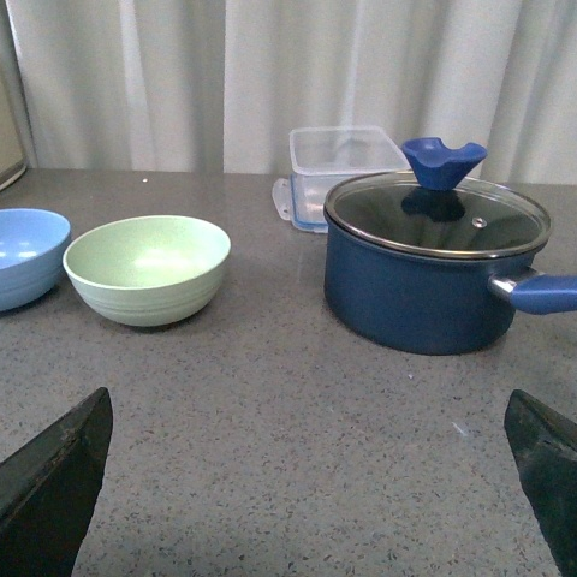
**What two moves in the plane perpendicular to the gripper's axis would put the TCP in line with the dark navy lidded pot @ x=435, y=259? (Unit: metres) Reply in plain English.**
In the gripper frame, pointing the fingers straight at the dark navy lidded pot @ x=435, y=259 calls for a shift of 0.105 meters to the right and 0.066 meters down.

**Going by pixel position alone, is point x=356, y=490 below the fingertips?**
Yes.

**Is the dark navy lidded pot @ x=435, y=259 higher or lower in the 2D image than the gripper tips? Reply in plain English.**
The dark navy lidded pot @ x=435, y=259 is higher in the 2D image.

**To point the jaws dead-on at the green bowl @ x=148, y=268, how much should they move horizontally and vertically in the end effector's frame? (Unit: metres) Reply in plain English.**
Aligning the claw with the green bowl @ x=148, y=268 in the gripper's own frame takes 0.114 meters to the left and 0.134 meters down.

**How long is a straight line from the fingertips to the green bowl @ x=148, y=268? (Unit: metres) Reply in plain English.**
The green bowl is located 0.368 meters from the end effector's fingertips.

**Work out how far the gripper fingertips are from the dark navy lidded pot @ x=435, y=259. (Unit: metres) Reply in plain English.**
The straight-line distance between the gripper tips and the dark navy lidded pot is 0.240 meters.

